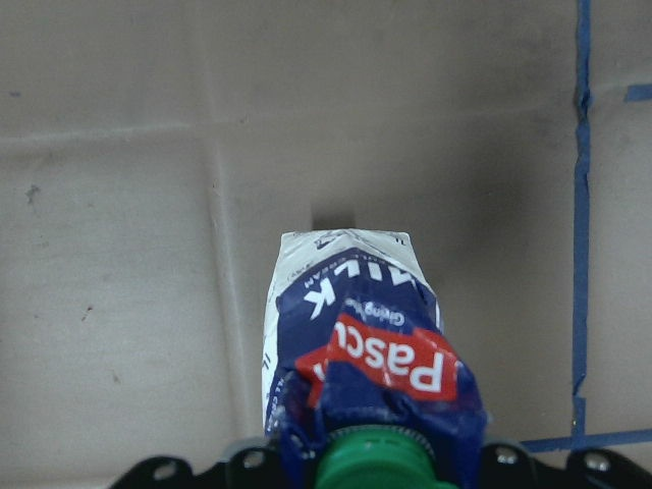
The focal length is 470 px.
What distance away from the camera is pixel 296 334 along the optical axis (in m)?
0.15

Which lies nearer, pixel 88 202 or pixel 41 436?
pixel 88 202

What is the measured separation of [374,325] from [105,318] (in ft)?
0.81

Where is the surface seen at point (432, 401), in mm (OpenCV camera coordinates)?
(27, 40, 123)

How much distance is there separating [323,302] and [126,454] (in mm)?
264

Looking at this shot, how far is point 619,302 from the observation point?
32.0 centimetres

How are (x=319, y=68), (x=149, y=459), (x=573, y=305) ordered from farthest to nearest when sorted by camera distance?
(x=573, y=305)
(x=319, y=68)
(x=149, y=459)

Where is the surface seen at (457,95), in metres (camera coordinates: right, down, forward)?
(0.081, -0.094, 0.295)

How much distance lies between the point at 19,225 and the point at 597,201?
376 millimetres

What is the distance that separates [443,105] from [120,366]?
0.28 metres

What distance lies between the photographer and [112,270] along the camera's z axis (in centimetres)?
31.2

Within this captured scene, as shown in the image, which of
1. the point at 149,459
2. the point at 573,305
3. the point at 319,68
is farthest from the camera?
the point at 573,305

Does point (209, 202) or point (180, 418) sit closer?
point (209, 202)

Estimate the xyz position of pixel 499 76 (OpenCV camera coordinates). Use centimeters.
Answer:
(10.7, -10.5, 29.3)

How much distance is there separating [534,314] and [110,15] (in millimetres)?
331

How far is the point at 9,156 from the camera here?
0.30 metres

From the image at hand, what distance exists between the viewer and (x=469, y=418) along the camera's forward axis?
130mm

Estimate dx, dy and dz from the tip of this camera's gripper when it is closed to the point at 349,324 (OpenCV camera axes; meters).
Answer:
(-0.006, -0.036, -0.026)

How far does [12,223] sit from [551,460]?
0.41 meters

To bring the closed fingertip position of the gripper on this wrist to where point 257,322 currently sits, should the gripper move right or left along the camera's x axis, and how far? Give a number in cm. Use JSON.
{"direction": "left", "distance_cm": 6.0}

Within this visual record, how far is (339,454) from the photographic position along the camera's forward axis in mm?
110

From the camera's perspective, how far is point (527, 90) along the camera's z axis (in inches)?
11.61

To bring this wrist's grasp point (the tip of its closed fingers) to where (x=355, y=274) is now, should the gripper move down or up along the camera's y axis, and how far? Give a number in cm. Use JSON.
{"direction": "up", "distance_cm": 4.8}

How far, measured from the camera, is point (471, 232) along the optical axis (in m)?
0.31

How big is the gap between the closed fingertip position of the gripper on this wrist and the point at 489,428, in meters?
0.21

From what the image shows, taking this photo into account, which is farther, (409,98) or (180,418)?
(180,418)

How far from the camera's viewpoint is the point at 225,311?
0.32 m
